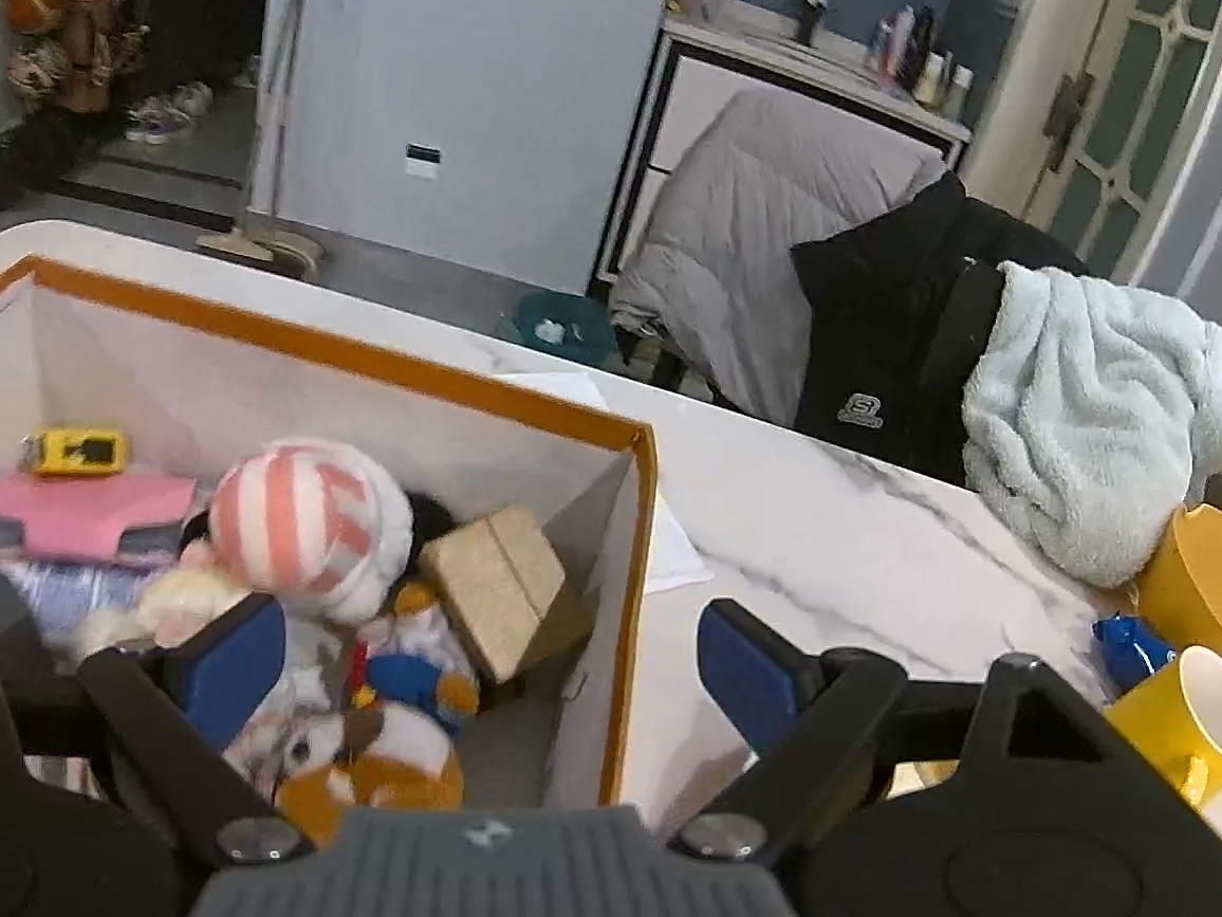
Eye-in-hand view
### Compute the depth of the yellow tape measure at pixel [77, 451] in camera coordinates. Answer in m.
approximately 0.331 meters

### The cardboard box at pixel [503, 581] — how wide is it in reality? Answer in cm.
approximately 4.6 centimeters

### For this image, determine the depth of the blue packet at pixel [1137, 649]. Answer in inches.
approximately 14.1 inches

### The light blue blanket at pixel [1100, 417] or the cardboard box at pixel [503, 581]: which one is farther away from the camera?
the light blue blanket

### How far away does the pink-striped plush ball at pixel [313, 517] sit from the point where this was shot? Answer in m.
approximately 0.256 meters

